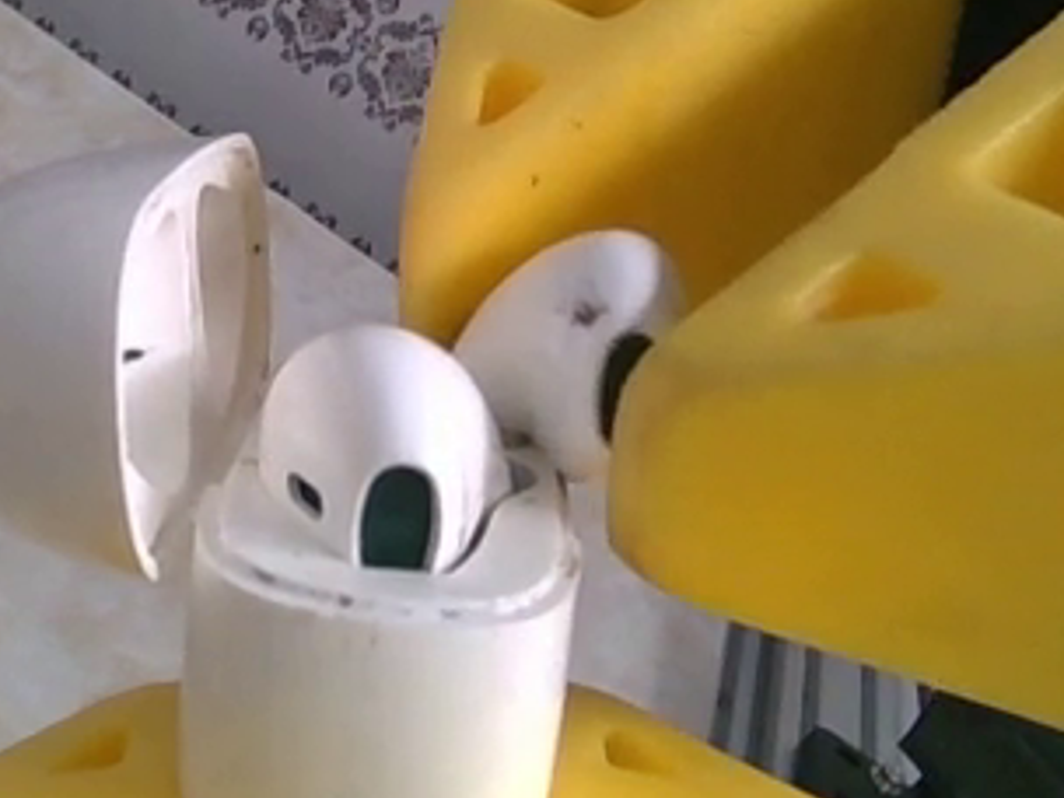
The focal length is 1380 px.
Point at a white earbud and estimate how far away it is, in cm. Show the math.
Location: (383, 449)
Edge pixels: (278, 378), (485, 516)
Apparent size = √((485 - 278)² + (516 - 378)²) = 249 px
Real size ≈ 1.3 cm
Distance = focal length · real size / apparent size = 1380 · 1.3 / 249 = 7.2 cm
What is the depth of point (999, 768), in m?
0.422
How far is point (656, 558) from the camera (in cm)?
7.6
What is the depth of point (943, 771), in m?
0.437
